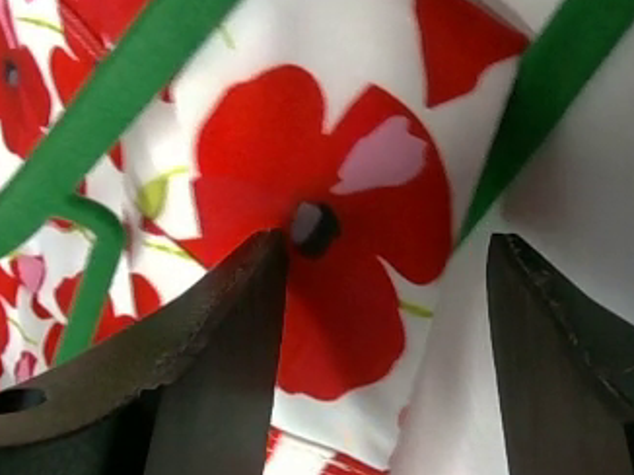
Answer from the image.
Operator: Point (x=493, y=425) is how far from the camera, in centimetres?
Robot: 14.8 cm
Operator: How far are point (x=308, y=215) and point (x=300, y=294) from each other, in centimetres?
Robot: 1.5 cm
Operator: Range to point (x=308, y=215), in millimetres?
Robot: 130 mm
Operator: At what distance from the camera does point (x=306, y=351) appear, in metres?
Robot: 0.141 m
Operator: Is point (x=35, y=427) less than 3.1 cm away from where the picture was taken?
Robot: No
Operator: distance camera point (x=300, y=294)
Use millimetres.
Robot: 137 mm
